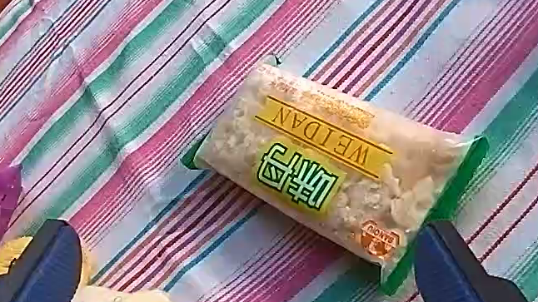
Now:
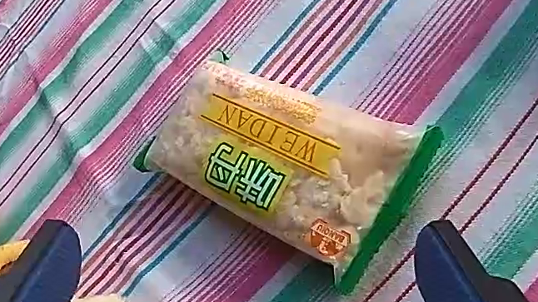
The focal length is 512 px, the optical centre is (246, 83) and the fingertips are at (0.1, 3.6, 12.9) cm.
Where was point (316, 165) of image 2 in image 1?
[368, 168]
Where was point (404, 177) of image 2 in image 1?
[451, 184]
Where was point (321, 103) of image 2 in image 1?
[374, 109]
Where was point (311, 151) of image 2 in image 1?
[364, 154]
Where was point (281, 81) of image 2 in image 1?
[333, 86]
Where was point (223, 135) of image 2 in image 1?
[277, 136]
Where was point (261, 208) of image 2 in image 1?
[312, 208]
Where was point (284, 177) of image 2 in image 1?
[337, 178]
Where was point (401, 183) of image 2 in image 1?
[448, 189]
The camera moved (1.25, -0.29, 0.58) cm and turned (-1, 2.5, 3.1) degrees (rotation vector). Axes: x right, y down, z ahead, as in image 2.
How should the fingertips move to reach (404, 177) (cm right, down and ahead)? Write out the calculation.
Match in image 1: (451, 184)
Lens distortion: too large to triangulate
Depth ≈ 15.5 cm
Right of the camera ≈ 5.0 cm
Down from the camera ≈ 3.0 cm
Offset = (right, down, depth) − fingertips = (5.0, 3.0, 15.5) − (0.1, 3.6, 12.9) = (4.9, -0.6, 2.6) cm
Between the fingers? no
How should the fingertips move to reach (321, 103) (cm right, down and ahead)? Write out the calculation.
Match in image 1: (374, 109)
Lens distortion: too large to triangulate
Depth ≈ 17.5 cm
Right of the camera = (x − centre x) × depth ÷ focal length = (321 − 246) × 17.5 ÷ 512 = 2.6 cm
Down from the camera = (y − centre y) × depth ÷ focal length = (103 − 83) × 17.5 ÷ 512 = 0.7 cm
Offset = (right, down, depth) − fingertips = (2.6, 0.7, 17.5) − (0.1, 3.6, 12.9) = (2.5, -2.9, 4.6) cm
Between the fingers? no
